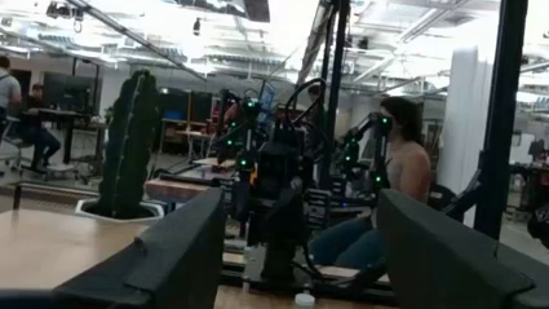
(1) What is the depth separation between the surface at (x=501, y=98) and the surface at (x=47, y=93), the farther of the two (m)?
Solution: It's 4.39 metres farther away.
(2) Of the surface at (x=275, y=282) and the surface at (x=172, y=78), which lies nearer to the camera?
Solution: That's the surface at (x=275, y=282).
(3) What distance is the surface at (x=243, y=18) from the camera at (m)?
Solution: Maybe 5.21 metres.
